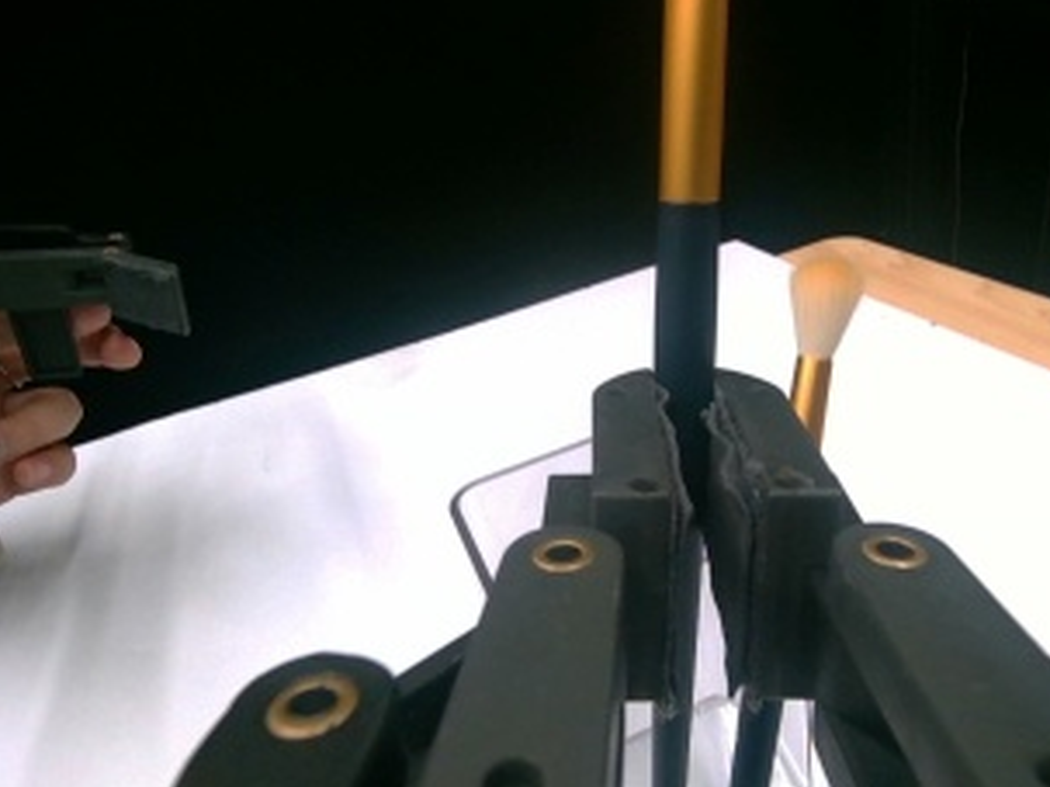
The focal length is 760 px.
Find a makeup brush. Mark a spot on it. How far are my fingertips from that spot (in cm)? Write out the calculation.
Where the fingertips would meet: at (675, 435), depth ≈ 11.2 cm
Makeup brush: at (829, 279), depth ≈ 13.4 cm
Ahead = object depth - fingertip depth = 13.4 - 11.2 = 2.2 cm
Right of the fingertips ≈ 2.9 cm
Down from the fingertips ≈ -2.7 cm
Distance = sqrt(ahead^2 + right^2 + down^2) = sqrt(2.2^2 + 2.9^2 + (-2.7)^2) = 4.5 cm
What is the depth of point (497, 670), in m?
0.053
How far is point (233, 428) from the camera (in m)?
0.430
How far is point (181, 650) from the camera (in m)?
0.278
